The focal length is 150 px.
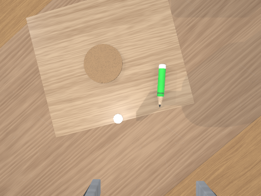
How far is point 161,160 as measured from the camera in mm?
362

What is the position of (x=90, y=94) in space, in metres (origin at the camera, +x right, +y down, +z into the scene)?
(-0.095, -0.009, 0.368)

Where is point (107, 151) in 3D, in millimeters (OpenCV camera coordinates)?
(-54, 128, 367)

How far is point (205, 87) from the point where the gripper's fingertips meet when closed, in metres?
0.289

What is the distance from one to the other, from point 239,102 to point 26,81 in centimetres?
51.0

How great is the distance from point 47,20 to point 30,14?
1212 mm

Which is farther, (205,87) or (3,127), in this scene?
(3,127)

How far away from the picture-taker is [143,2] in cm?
36.0

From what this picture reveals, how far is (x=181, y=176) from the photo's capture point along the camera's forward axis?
0.360m

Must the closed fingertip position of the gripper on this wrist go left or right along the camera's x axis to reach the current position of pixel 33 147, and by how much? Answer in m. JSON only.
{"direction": "left", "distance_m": 0.254}

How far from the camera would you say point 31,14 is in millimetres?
1273

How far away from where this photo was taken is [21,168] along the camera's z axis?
377 millimetres

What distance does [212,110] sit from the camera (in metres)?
0.355

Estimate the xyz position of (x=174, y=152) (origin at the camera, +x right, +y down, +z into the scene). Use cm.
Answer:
(10.4, 12.8, 36.0)

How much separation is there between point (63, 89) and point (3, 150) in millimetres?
214

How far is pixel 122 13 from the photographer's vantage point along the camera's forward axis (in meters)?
0.363

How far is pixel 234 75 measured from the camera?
35.3 centimetres

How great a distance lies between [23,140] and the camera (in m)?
0.377

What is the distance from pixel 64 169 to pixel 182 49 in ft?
1.325

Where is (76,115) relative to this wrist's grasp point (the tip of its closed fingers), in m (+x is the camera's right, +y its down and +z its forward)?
(-0.145, -0.038, 0.232)

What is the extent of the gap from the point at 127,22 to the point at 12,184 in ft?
1.594

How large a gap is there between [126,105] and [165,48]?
16.3cm
